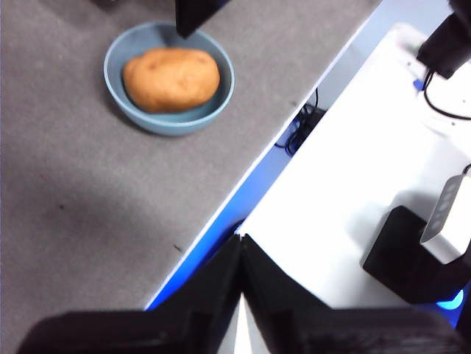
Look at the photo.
(1) teleop here, will the bowl fit between the pads at 8 cm open? Reply YES or NO.
Solution: NO
(2) Camera distance of the bowl? In cm, please. Reply in plain English.
Solution: Estimated at 33.7 cm.
